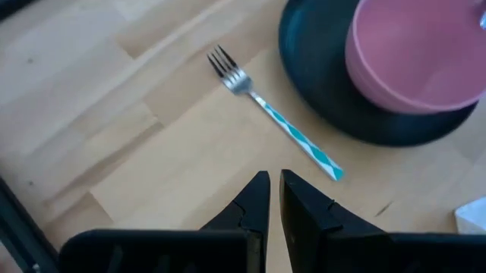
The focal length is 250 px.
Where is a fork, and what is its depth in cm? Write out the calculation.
Pixel: (237, 80)
Edge pixels: (210, 53), (335, 180)
Span in the image = √((335 - 210)² + (180 - 53)²) = 178 px
Actual span ≈ 21.5 cm
Depth = focal length × actual span / span in the image = 250 × 21.5 / 178 = 30.2 cm
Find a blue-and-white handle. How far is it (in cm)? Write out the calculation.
Pixel: (329, 167)
Edge pixels: (255, 92), (341, 178)
Span in the image = √((341 - 255)² + (178 - 92)²) = 122 px
Actual span ≈ 14.1 cm
Depth = focal length × actual span / span in the image = 250 × 14.1 / 122 = 28.9 cm
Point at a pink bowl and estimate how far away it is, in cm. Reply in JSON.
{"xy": [415, 42], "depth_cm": 29.9}
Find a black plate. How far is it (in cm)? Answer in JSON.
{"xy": [316, 19], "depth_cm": 31.8}
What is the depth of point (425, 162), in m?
0.296
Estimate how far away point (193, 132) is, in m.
0.287
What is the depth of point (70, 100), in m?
0.286
